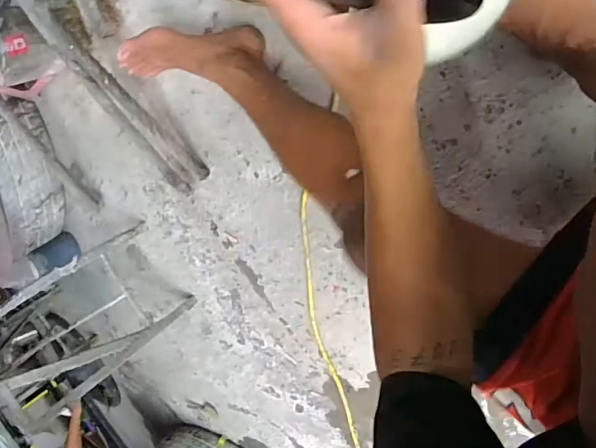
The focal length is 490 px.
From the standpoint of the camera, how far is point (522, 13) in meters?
0.426

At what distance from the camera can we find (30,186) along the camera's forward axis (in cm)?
121.2

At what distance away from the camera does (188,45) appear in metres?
0.685

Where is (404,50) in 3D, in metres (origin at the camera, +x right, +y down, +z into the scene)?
(0.056, -0.091, 0.246)

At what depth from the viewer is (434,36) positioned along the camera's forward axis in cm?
43.1

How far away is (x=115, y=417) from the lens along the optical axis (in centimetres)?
190.5

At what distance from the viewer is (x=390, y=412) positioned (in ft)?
1.178

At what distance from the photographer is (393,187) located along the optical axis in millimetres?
320

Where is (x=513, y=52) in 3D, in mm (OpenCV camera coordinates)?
(289, -224, 586)

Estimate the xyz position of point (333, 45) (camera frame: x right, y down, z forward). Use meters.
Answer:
(0.018, -0.096, 0.255)

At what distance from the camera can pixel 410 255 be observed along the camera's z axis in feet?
1.132

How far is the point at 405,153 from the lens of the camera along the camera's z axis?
1.010 feet
